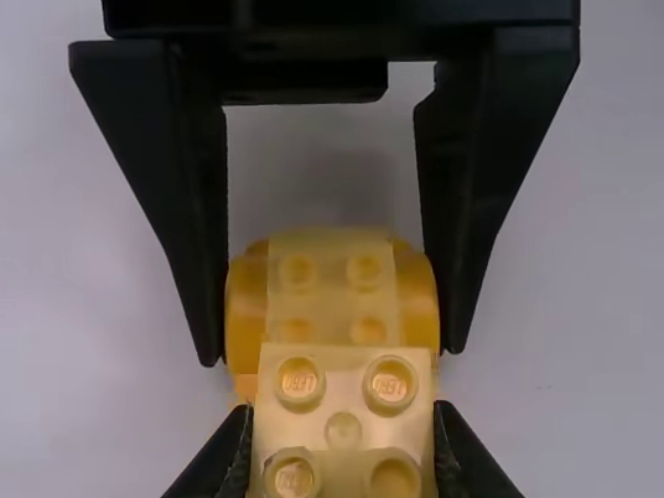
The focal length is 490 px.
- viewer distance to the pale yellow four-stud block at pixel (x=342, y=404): 3.4 inches
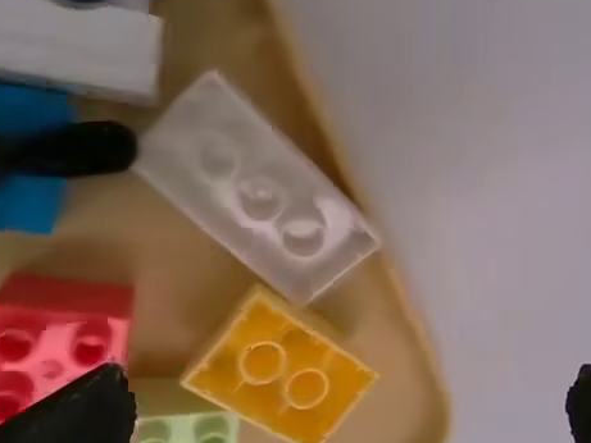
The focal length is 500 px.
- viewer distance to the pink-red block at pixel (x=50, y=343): 5.0 inches
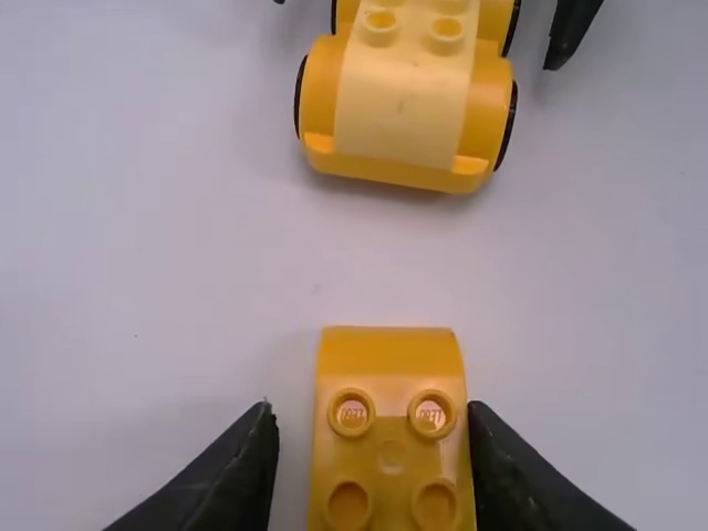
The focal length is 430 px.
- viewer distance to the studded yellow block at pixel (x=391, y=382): 3.5 inches
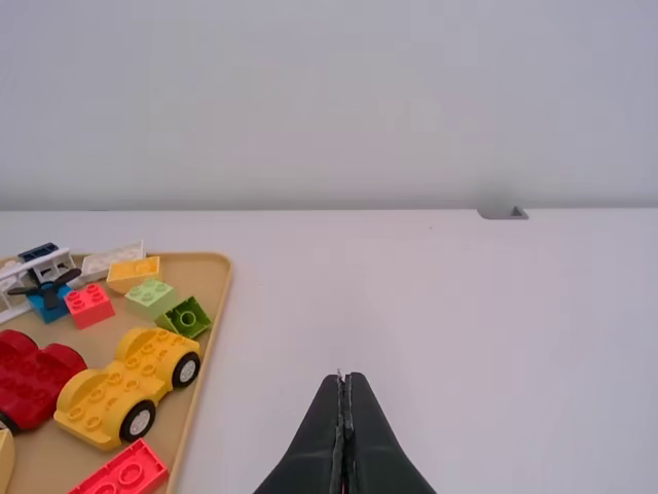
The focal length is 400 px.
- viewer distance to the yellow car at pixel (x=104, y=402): 10.8 inches
